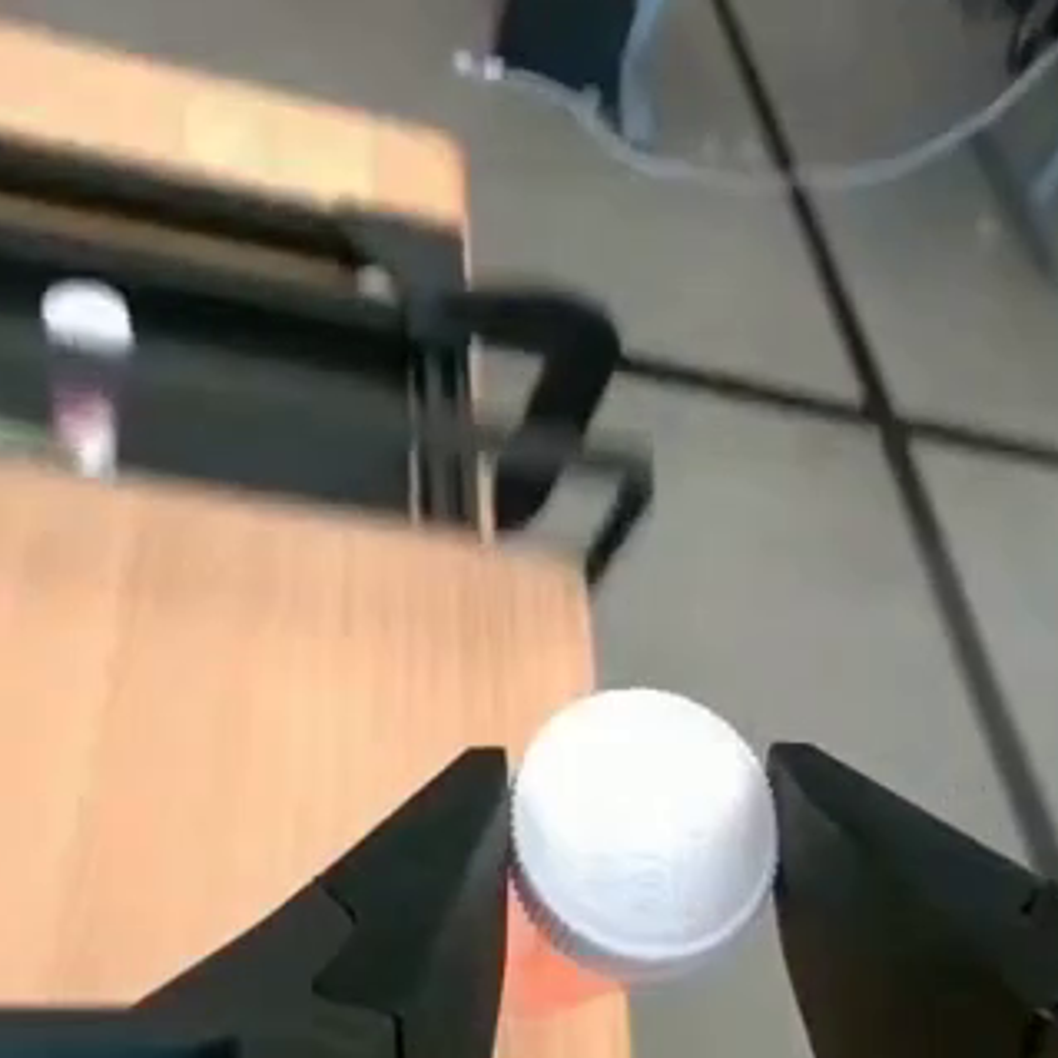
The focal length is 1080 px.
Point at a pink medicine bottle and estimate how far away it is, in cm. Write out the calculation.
Location: (631, 834)
Endpoints: (635, 688), (646, 983)
Size in the image = √((646 − 635)² + (983 − 688)²) = 295 px
Actual size ≈ 2.7 cm
Distance = focal length × actual size / size in the image = 1080 × 2.7 / 295 = 9.9 cm
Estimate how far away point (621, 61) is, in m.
2.397
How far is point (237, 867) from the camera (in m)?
0.175
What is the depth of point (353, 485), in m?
0.426
